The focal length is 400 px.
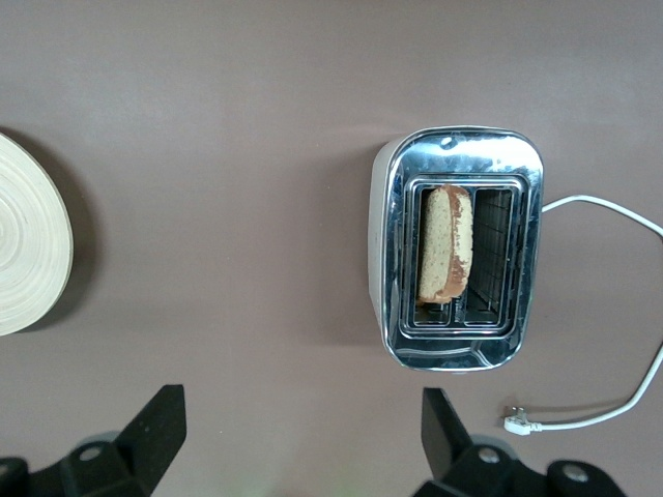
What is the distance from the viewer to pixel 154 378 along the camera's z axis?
0.620 meters

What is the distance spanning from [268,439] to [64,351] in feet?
1.132

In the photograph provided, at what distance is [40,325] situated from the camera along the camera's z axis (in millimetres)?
602

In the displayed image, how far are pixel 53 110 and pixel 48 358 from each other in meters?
0.371

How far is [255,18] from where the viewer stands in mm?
509

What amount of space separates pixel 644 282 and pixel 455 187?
0.435 meters

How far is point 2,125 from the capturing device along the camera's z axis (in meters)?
0.540

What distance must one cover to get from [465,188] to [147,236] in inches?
17.29

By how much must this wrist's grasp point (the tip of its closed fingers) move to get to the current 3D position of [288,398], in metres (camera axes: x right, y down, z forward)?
(-0.061, 0.172, 0.463)

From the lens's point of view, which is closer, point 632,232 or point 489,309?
point 489,309

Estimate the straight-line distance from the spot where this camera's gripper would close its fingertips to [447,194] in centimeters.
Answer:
24.5

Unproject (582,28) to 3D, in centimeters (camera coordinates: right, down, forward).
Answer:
(32.0, -28.7, 51.2)

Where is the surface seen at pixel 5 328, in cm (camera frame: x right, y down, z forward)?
(-47.0, 11.2, 56.7)

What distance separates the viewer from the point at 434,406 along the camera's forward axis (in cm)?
13.1

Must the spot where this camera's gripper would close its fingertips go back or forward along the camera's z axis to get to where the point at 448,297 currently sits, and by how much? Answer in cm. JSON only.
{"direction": "forward", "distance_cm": 19.2}

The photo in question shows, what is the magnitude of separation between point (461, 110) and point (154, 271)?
1.598ft

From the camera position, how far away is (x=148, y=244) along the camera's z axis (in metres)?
0.575

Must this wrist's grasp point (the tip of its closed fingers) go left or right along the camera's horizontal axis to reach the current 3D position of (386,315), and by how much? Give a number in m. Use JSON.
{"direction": "right", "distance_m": 0.065}

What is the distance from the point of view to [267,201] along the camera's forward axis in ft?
1.840

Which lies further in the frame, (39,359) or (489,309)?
(39,359)

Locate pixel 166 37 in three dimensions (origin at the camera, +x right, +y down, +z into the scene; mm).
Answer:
(-217, -275, 514)

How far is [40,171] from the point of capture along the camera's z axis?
51.8 cm

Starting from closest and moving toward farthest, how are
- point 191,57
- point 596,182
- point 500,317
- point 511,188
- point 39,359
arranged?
point 511,188 → point 500,317 → point 191,57 → point 596,182 → point 39,359

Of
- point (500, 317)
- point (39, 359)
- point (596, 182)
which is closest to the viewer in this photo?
point (500, 317)

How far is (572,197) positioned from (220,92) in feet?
1.653

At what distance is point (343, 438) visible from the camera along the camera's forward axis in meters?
0.643
